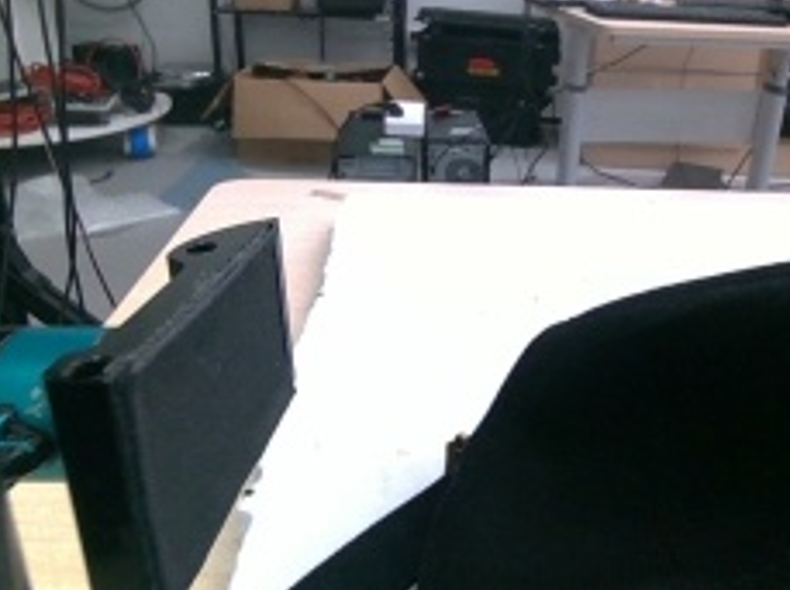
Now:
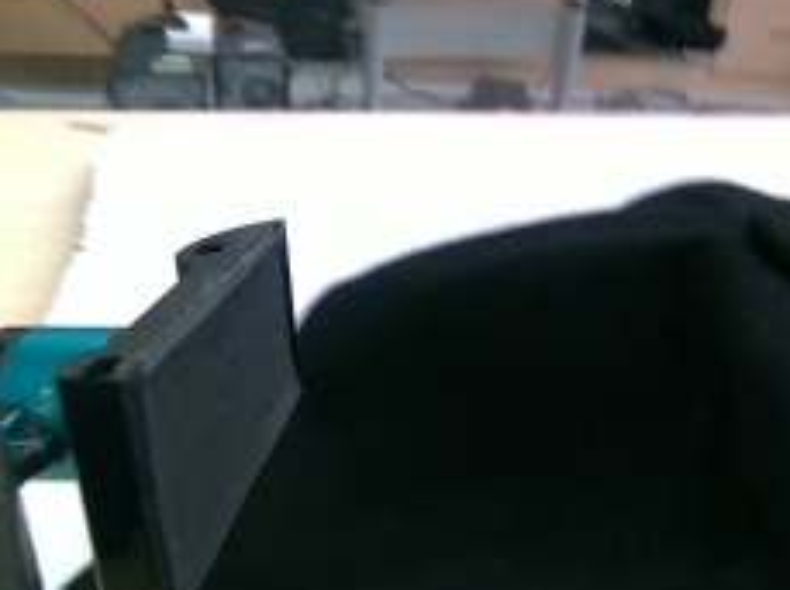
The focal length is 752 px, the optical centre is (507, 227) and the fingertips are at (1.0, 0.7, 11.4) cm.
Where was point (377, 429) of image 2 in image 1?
[594, 458]
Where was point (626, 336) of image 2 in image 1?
out of view
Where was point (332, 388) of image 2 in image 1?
[553, 416]
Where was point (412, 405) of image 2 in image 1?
[628, 437]
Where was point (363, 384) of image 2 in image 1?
[582, 415]
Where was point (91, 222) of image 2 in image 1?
[328, 273]
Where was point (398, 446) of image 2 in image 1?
[613, 476]
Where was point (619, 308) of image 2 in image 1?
out of view
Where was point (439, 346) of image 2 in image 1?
[656, 381]
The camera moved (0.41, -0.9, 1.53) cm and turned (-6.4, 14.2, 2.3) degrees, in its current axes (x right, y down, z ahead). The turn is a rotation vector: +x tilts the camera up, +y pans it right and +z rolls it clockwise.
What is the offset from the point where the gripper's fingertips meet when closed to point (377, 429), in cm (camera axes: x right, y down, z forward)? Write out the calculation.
Match in image 1: (594, 458)
Lens distortion: small
With the camera's turn undone = (594, 458) rotated by (6.4, -14.2, -2.3) degrees = (414, 369)
Parallax in y = 369 - 429 = -60 px
Pixels from centre = 369 - 227 = 142 px
Depth = (focal length * move down - pixels from centre * move ahead) / parallax = (752 * (-0.9) - 142 * 1.53) / (-60) = (-676.8 - 217.26) / (-60) = -894.06 / (-60) = 14.9 cm
Right of the camera = (x - centre x) * depth / focal length = (377 - 507) * 14.9 / 752 = -2.6 cm
Down from the camera = (y - centre y) * depth / focal length = (429 - 227) * 14.9 / 752 = 4.0 cm
From the fingertips = (right, down, depth) - fingertips = (-2.6, 4.0, 14.9) - (1.0, 0.7, 11.4) = (-3.6, 3.3, 3.5) cm
Would closing now pinch that exact spot? no
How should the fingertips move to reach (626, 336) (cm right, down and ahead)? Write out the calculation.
Match in image 1: out of view, so can't triangulate
Depth ~ 13.2 cm
Right of the camera = (x - centre x) * depth / focal length = (626 - 507) * 13.2 / 752 = 2.1 cm
Down from the camera = (y - centre y) * depth / focal length = (336 - 227) * 13.2 / 752 = 1.9 cm
From the fingertips = (right, down, depth) - fingertips = (2.1, 1.9, 13.2) - (1.0, 0.7, 11.4) = (1.1, 1.2, 1.8) cm
Would closing now pinch that exact spot? maybe
